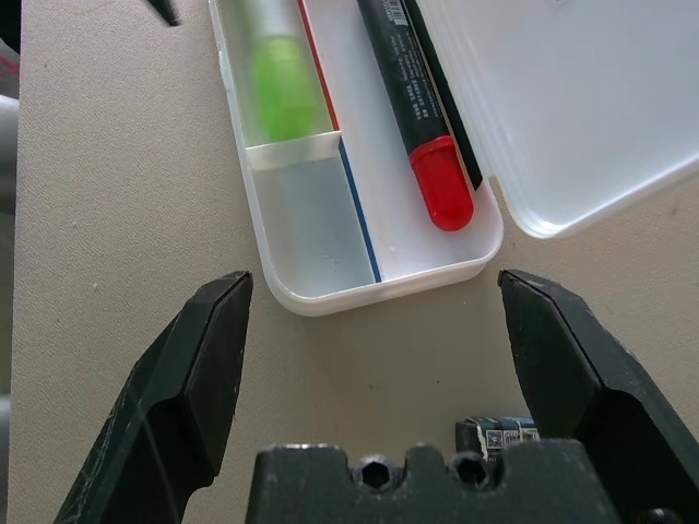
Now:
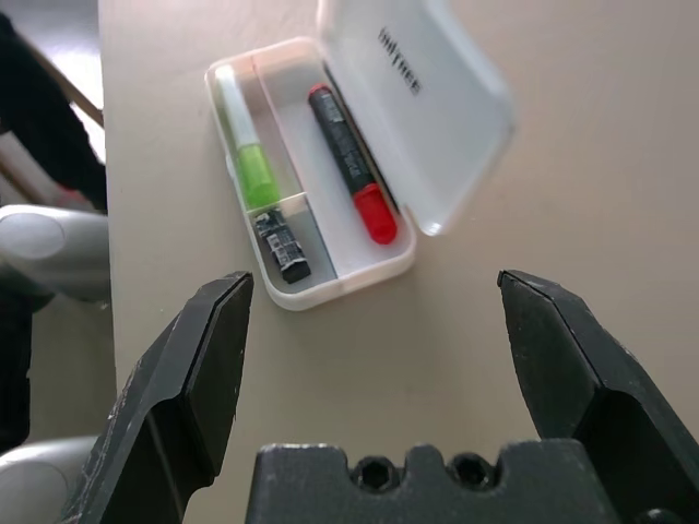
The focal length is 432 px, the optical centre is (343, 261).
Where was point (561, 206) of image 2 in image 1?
[697, 210]
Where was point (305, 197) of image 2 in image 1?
[339, 137]
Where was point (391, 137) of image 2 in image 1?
[486, 65]
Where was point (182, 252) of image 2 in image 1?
[140, 197]
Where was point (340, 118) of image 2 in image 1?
[403, 20]
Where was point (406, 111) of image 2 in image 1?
[529, 27]
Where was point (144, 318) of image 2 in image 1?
[71, 295]
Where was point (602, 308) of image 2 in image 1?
out of view
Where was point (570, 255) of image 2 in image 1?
out of view
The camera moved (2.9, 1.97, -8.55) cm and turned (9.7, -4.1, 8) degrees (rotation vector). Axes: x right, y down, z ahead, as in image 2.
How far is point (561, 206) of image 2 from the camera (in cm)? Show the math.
Same point in image 1: (697, 210)
Lens distortion: small
Without the rotation = (697, 210) rotated by (-9.7, 4.1, -8) degrees = (739, 229)
Shift in x = 739 - 561 = 178 px
Pixels from centre = 739 - 343 = 396 px
Depth = (focal length · move right - pixels from centre · move ahead) / shift = (432 · 2.9 - 396 · (-8.55)) / 178 = (1252.8 - (-3385.8)) / 178 = 4638.6 / 178 = 26.1 cm
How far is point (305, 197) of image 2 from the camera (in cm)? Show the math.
Same point in image 1: (339, 137)
Lens distortion: small
Without the rotation = (339, 137) rotated by (-9.7, 4.1, -8) degrees = (358, 213)
Shift in x = 358 - 305 = 53 px
Pixels from centre = 358 - 343 = 15 px
Depth = (focal length · move right - pixels from centre · move ahead) / shift = (432 · 2.9 - 15 · (-8.55)) / 53 = (1252.8 - (-128.25)) / 53 = 1381.05 / 53 = 26.1 cm
